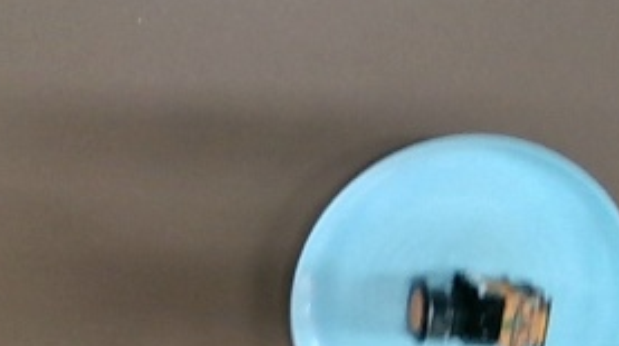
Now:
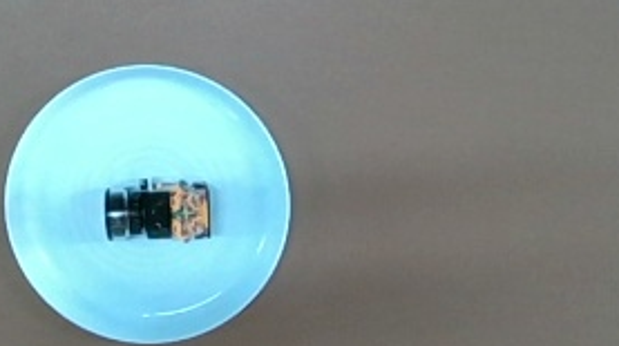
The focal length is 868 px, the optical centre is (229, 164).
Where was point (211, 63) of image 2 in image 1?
[564, 141]
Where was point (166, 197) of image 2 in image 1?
[499, 303]
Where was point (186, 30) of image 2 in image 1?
[542, 97]
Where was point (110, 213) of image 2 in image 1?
[429, 309]
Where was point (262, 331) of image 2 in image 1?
out of view
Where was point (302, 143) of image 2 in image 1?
out of view
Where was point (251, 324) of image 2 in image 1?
out of view
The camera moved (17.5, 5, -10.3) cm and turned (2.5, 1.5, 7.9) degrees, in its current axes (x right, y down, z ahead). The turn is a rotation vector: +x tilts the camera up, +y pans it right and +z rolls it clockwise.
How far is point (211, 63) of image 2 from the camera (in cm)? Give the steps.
Match in image 1: (564, 141)
Lens distortion: small
With the camera's turn undone = (564, 141) rotated by (-2.5, -1.5, -7.9) degrees = (534, 135)
Parallax in x = 534 - 211 = 323 px
Pixels from centre = 534 - 229 = 305 px
Depth = (focal length * move right - pixels from centre * move ahead) / parallax = (868 * 17.5 - 305 * (-10.3)) / 323 = (15190 - (-3141.5)) / 323 = 18331.5 / 323 = 56.8 cm
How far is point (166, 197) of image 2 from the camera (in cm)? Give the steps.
Match in image 1: (499, 303)
Lens distortion: small
With the camera's turn undone = (499, 303) rotated by (-2.5, -1.5, -7.9) degrees = (495, 304)
Parallax in x = 495 - 166 = 329 px
Pixels from centre = 495 - 229 = 266 px
Depth = (focal length * move right - pixels from centre * move ahead) / parallax = (868 * 17.5 - 266 * (-10.3)) / 329 = (15190 - (-2739.8)) / 329 = 17929.8 / 329 = 54.5 cm
